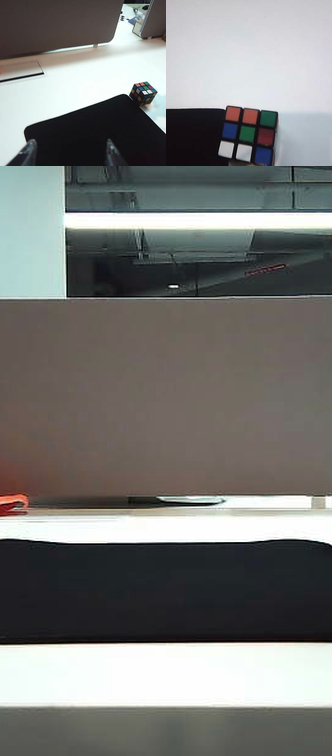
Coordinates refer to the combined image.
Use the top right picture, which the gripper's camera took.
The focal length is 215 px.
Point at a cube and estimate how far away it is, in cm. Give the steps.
Position in the image: (249, 135)
Opposite edges: (222, 133), (275, 140)
Size in the image = √((275 - 222)² + (140 - 133)²) = 53 px
Physical size ≈ 5.6 cm
Depth = focal length × physical size / size in the image = 215 × 5.6 / 53 = 22.7 cm
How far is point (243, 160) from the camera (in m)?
0.222
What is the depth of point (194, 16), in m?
0.375
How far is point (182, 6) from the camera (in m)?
0.389
